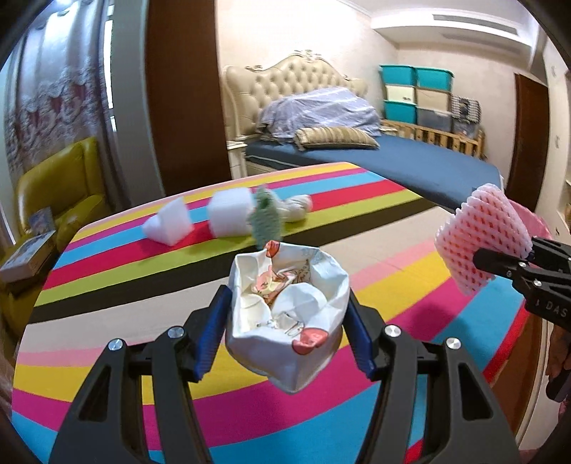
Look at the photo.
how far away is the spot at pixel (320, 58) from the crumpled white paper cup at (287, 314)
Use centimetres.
Estimated: 287.1 centimetres.
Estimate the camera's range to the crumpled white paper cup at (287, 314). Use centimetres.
About 9.4 centimetres from the camera.
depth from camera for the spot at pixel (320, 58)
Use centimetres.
Somewhere near 197.9 centimetres.
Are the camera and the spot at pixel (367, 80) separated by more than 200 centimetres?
yes
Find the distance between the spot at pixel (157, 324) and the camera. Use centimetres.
Its depth is about 18.7 centimetres.
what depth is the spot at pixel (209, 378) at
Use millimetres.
Estimated at 144 millimetres.
